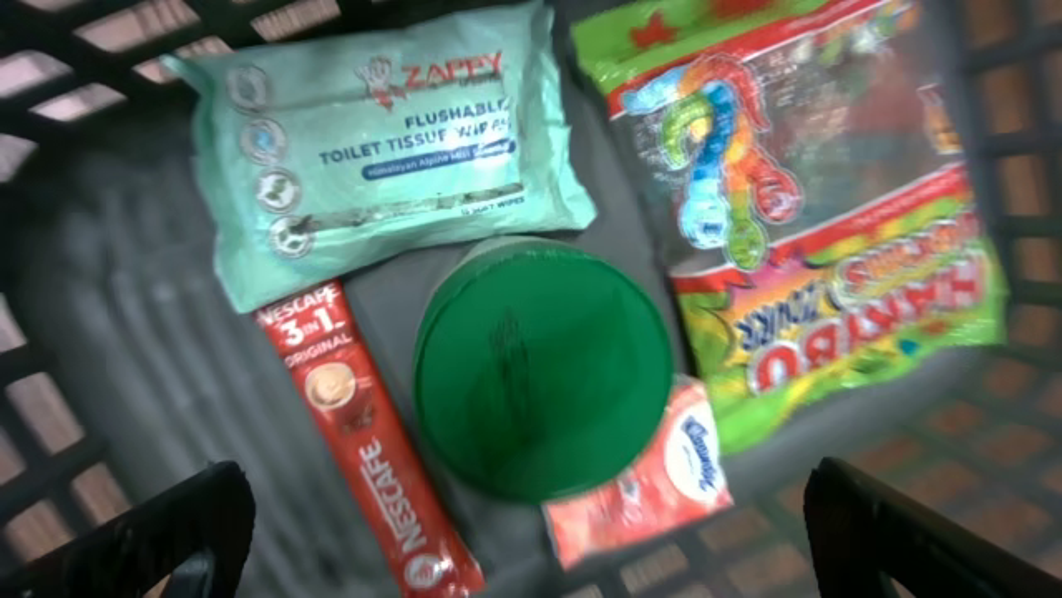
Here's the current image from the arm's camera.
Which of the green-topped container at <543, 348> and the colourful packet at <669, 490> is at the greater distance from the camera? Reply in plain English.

As for the green-topped container at <543, 348> and the colourful packet at <669, 490>, the farther away is the colourful packet.

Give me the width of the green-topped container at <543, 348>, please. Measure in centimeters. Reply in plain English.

A grasp on the green-topped container at <543, 348> requires a jaw opening of about 6.4cm.

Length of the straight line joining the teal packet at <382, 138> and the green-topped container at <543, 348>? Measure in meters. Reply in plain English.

Measured point to point, the teal packet at <382, 138> and the green-topped container at <543, 348> are 0.089m apart.

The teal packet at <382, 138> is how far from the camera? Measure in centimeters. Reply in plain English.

The camera is separated from the teal packet at <382, 138> by 16.9cm.

